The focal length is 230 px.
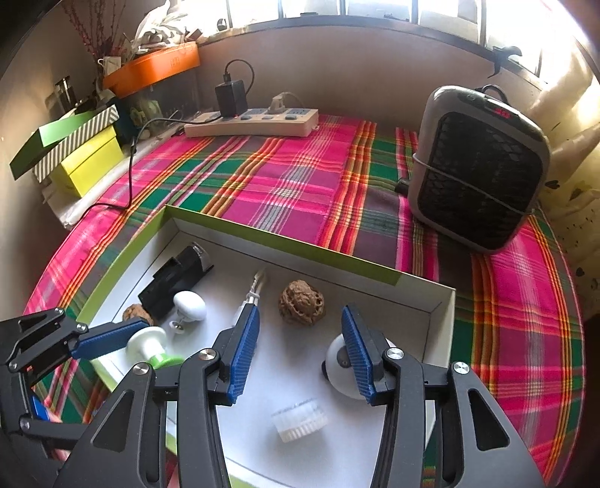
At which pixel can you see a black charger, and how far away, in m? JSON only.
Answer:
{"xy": [231, 96], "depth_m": 0.320}

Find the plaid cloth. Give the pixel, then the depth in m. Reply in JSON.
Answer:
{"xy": [285, 180], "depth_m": 0.250}

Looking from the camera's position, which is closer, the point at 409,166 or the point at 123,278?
the point at 123,278

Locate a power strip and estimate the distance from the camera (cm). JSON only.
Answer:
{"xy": [251, 122], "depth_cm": 32.8}

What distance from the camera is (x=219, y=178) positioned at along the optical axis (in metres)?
0.265

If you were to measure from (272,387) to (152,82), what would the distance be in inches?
22.80

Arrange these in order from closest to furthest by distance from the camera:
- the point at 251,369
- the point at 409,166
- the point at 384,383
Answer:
the point at 384,383, the point at 251,369, the point at 409,166

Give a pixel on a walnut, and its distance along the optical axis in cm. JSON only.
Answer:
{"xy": [302, 302], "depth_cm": 12.9}

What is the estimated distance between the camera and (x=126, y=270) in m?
0.159

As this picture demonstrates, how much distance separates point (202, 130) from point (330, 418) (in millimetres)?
459

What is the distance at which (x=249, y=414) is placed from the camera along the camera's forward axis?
0.368ft

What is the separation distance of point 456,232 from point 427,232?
2.9 cm

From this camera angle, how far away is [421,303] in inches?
5.45

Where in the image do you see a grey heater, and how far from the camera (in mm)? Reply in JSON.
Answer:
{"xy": [476, 165], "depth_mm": 124}

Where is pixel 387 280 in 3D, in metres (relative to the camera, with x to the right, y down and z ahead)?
(0.056, 0.018, 0.137)

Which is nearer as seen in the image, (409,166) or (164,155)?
(409,166)

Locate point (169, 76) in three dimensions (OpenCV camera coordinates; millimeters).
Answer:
(-294, -400, 349)

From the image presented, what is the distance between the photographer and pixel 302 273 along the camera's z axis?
0.555ft

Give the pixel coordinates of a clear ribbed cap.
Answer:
(298, 419)

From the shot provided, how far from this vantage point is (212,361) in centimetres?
7.4

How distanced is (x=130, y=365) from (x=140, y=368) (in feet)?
0.344

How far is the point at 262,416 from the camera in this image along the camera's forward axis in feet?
0.366

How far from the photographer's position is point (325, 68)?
0.355 m
